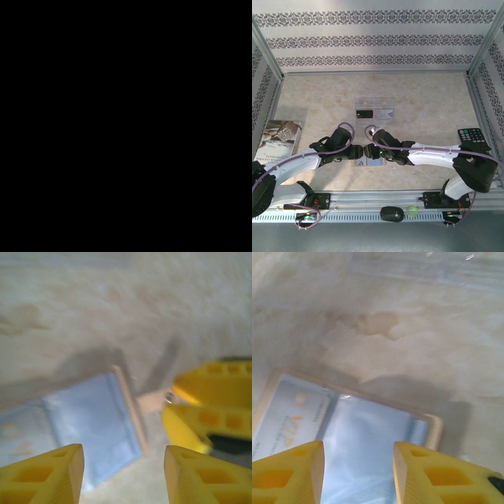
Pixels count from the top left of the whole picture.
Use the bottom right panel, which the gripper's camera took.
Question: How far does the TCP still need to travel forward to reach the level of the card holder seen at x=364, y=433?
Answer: Around 7.0 cm

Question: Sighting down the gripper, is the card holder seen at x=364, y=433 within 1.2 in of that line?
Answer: No

